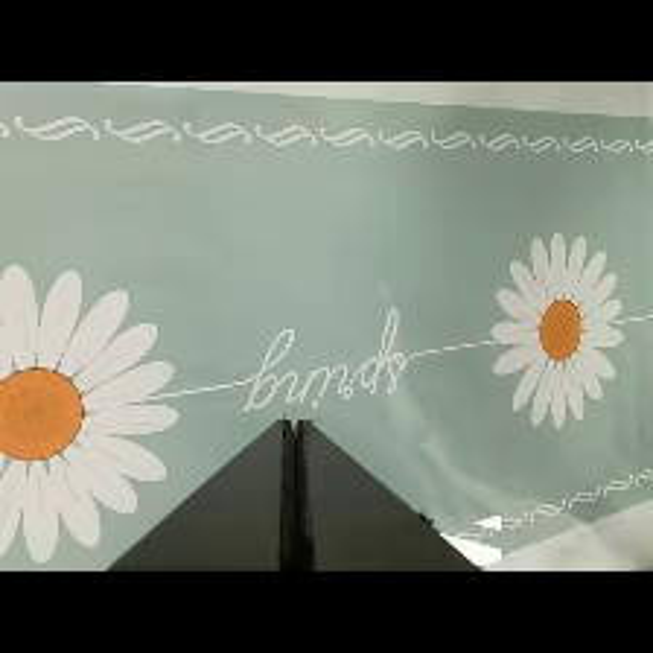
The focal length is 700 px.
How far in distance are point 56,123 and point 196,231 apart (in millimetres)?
72

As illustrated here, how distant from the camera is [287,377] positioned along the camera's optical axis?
13.54 inches

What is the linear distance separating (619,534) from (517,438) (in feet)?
0.431

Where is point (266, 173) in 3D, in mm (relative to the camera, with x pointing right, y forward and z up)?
(-18, 331, 78)

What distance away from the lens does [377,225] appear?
36.5 cm

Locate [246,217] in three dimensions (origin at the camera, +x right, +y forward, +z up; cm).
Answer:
(-2.7, 32.7, 5.6)

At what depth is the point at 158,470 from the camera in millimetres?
314

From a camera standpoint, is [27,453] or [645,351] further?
[645,351]

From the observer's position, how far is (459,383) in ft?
1.317

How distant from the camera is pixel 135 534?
0.311 m

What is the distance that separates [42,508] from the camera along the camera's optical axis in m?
0.289

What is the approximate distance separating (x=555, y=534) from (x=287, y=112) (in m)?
0.315

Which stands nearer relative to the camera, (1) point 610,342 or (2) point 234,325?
(2) point 234,325

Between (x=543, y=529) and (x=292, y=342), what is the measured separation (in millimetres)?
224

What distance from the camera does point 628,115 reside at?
45.9 centimetres

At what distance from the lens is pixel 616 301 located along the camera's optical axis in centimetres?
46.7

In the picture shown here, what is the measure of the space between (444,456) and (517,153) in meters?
0.183

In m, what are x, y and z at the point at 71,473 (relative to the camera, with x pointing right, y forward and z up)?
(-0.098, 0.294, -0.057)

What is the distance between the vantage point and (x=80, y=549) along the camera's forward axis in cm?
29.8

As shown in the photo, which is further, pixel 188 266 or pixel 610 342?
pixel 610 342

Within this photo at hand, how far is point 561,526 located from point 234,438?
9.74 inches
